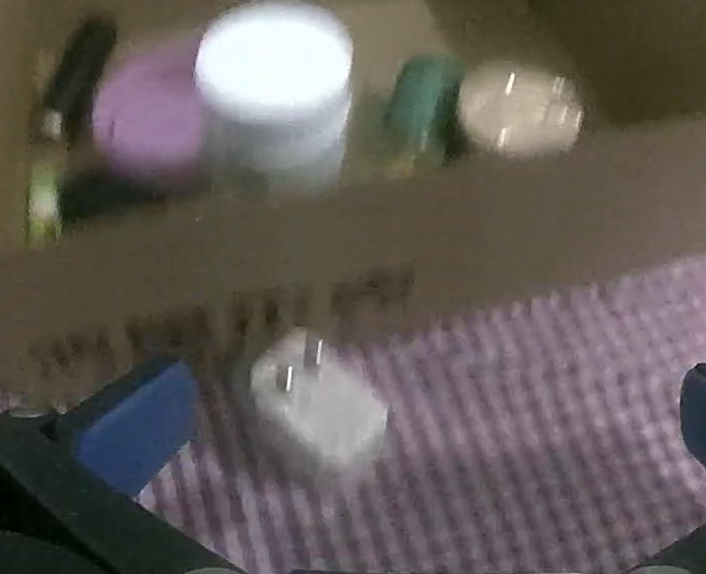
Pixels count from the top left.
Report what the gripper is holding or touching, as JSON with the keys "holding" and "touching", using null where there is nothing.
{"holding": null, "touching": null}
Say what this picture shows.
It is a blurry view of an open gripper near a white plug on a checked cloth, with a cardboard box of assorted items behind it.
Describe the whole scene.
A white plug with metal prongs lies on a purple and white checked cloth, in front of a brown cardboard box. Inside the box are a white-lidded container, a purple rounded object, a green object, a beige item with shiny metal parts and a few other things. The view is blurry, and dark gripper parts with blue pads show at the lower edges.
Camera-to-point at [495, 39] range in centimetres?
about 40 cm
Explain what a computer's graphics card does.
A graphics card processes and produces the images that a computer shows on its screen.
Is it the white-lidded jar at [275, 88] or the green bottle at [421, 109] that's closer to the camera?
the white-lidded jar
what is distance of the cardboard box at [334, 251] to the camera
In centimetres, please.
about 23 cm
